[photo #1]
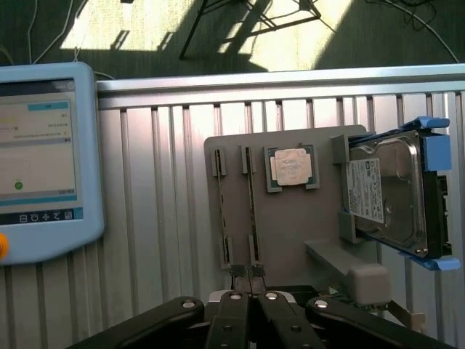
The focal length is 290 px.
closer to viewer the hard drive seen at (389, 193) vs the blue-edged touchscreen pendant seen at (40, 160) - The hard drive.
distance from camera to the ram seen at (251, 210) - 36 centimetres.
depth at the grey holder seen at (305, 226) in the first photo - 36 centimetres.
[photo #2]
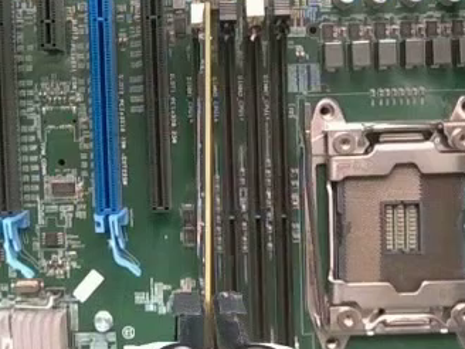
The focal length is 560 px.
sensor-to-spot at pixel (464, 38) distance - 22 centimetres.
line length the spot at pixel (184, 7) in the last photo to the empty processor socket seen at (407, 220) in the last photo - 12 centimetres.
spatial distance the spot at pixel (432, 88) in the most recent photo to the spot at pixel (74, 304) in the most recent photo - 17 centimetres.
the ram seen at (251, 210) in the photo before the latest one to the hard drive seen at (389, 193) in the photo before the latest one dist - 16 centimetres.
